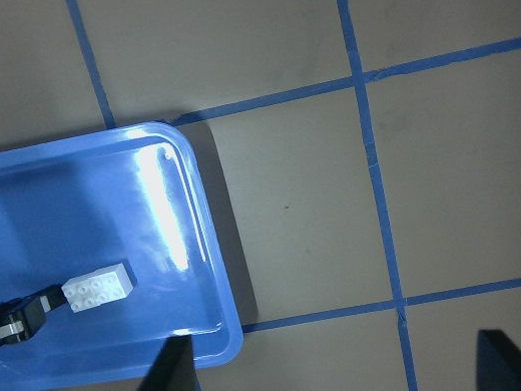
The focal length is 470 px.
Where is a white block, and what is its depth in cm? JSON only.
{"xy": [105, 285], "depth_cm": 48.6}
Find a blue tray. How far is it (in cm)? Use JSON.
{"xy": [67, 209], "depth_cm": 48.7}
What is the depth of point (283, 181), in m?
0.467
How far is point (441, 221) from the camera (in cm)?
47.0
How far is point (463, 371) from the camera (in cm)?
51.8
